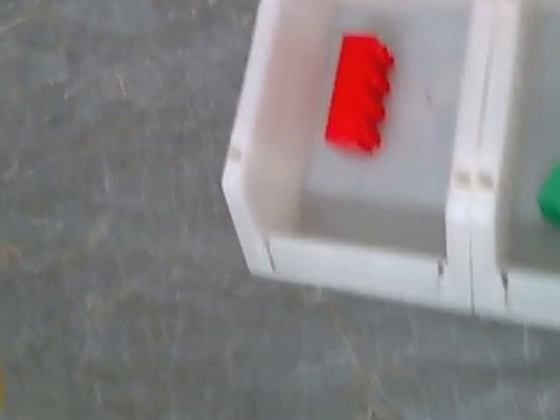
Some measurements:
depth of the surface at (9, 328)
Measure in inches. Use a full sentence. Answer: In camera coordinates, the surface at (9, 328) has a depth of 18.7 inches.
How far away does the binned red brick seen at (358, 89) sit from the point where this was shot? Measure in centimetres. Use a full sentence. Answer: In this image, the depth of the binned red brick seen at (358, 89) is roughly 36.4 centimetres.
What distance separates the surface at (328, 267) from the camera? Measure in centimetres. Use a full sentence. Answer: The camera is separated from the surface at (328, 267) by 34.8 centimetres.
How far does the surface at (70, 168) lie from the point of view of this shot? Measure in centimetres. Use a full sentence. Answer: The range from the camera to the surface at (70, 168) is 47.8 centimetres.
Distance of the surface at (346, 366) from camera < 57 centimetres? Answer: Yes.
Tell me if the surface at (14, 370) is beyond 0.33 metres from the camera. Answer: Yes.
